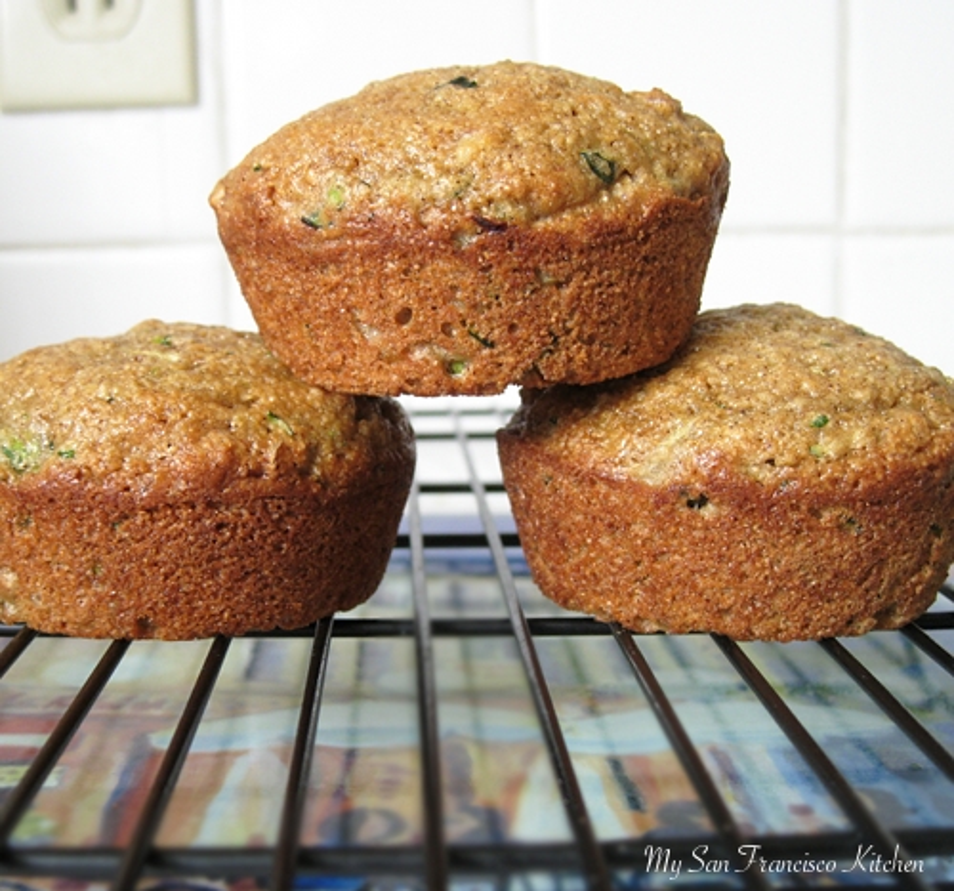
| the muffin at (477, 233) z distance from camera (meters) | 0.237 |
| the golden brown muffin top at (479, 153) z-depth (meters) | 0.237 |
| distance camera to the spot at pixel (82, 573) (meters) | 0.254 |
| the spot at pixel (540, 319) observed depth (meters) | 0.244 |
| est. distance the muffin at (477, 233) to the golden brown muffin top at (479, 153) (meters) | 0.011 |
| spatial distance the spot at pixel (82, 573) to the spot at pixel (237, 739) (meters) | 0.038 |
